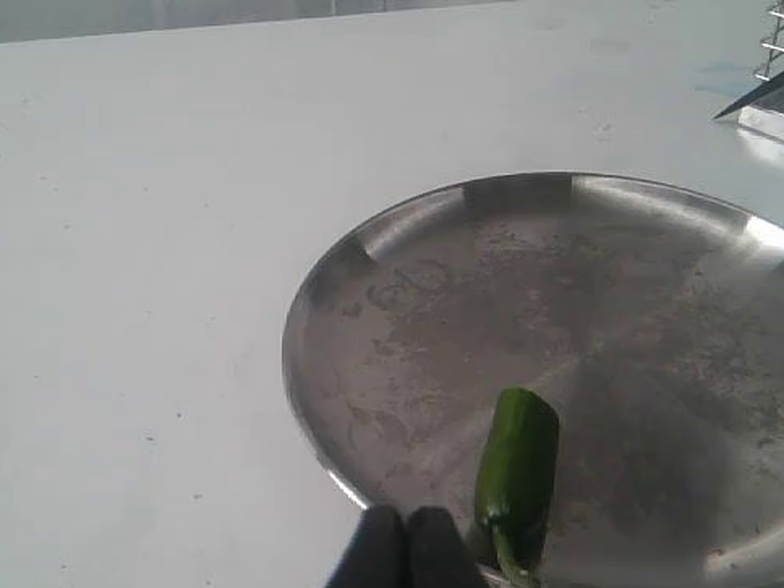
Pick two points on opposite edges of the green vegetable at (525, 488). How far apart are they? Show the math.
Physical span ≈ 2.5 cm
Endpoints: (476, 482), (552, 492)
Apparent span = √((552 - 476)² + (492 - 482)²) = 77 px
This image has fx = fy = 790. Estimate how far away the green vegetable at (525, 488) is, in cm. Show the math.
Depth = focal length · physical span / apparent span = 790 · 2.5 / 77 = 25.6 cm
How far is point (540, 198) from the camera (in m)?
0.422
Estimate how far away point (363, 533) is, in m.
0.105
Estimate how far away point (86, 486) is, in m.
0.293
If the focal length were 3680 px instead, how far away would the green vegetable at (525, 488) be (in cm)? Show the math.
Depth = focal length · physical span / apparent span = 3680 · 2.5 / 77 = 119.5 cm
